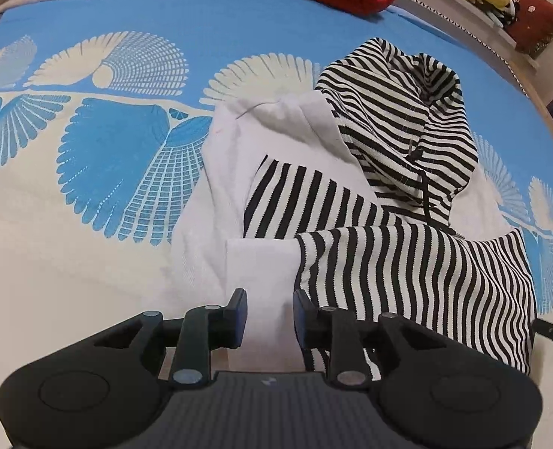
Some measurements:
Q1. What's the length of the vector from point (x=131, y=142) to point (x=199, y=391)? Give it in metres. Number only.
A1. 0.264

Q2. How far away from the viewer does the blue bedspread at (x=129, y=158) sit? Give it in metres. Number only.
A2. 0.240

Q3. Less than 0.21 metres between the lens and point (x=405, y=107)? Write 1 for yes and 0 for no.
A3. 0

